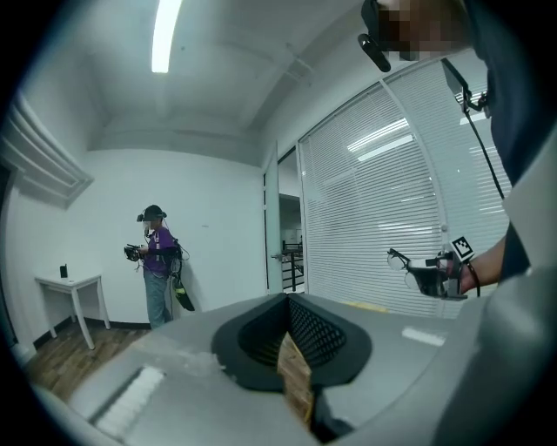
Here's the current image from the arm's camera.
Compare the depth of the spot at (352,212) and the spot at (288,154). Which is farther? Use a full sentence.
Of the spot at (352,212) and the spot at (288,154), the one farther from the camera is the spot at (288,154).
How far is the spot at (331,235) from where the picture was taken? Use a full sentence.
The depth of the spot at (331,235) is 109.6 centimeters.
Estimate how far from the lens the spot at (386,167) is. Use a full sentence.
The spot at (386,167) lies at roughly 71.4 centimeters from the camera.
